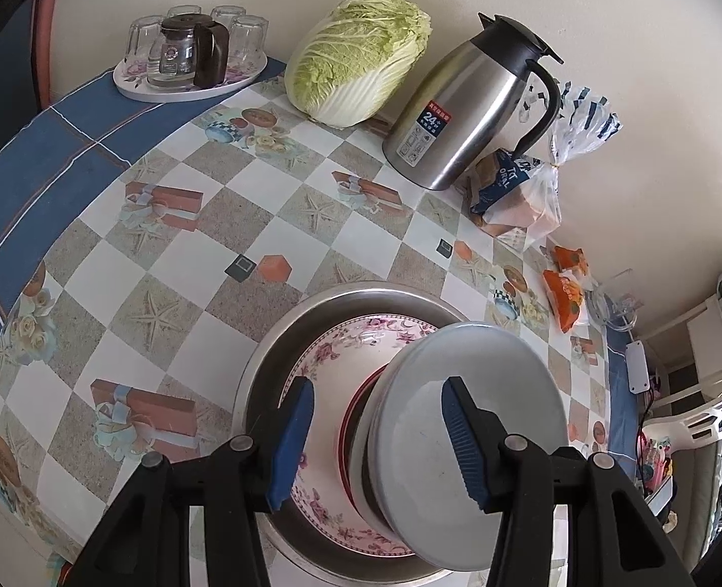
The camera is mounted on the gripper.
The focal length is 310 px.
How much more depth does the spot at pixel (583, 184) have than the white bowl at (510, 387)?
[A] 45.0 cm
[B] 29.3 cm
B
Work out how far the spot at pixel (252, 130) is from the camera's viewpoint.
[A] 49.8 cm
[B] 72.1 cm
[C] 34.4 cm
C
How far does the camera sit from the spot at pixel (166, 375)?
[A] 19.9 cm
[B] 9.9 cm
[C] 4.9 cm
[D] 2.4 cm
A
